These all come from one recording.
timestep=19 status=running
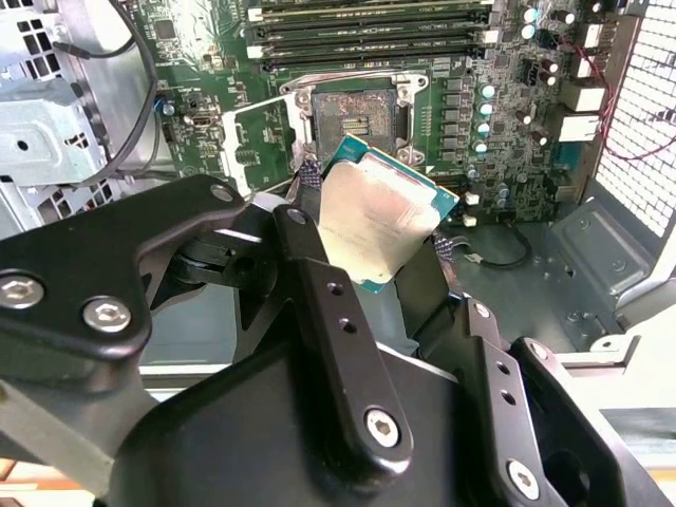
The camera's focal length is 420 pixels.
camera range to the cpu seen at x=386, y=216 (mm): 147
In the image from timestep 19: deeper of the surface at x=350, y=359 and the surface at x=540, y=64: surface at x=540, y=64
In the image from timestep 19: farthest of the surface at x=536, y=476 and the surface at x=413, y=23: surface at x=413, y=23
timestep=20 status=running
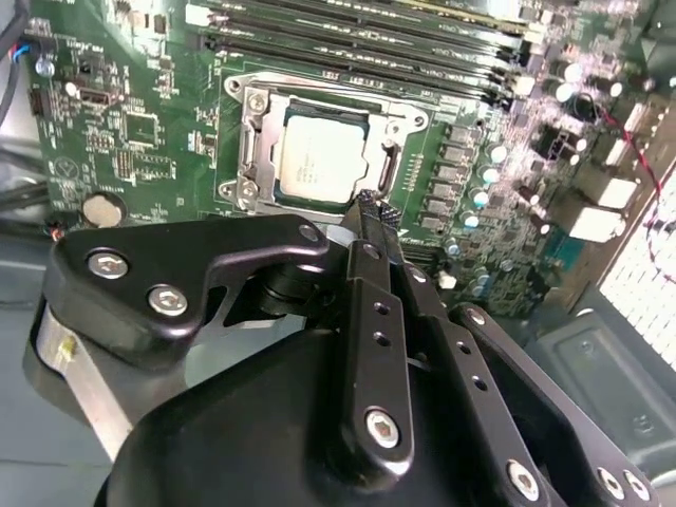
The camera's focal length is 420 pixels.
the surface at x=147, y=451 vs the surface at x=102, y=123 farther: surface at x=102, y=123
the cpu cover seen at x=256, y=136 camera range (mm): 211
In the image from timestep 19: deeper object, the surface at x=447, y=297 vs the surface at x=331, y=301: surface at x=447, y=297
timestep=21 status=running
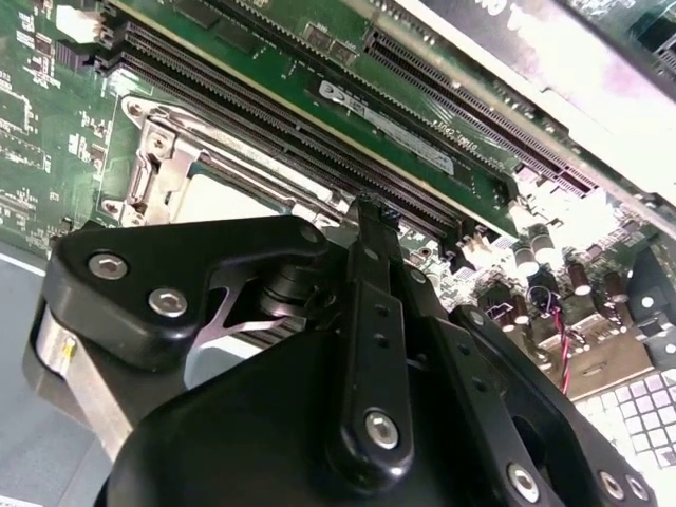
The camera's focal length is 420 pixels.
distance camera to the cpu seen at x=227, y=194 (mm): 162
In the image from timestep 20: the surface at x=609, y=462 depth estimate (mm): 81
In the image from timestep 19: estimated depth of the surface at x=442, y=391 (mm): 85
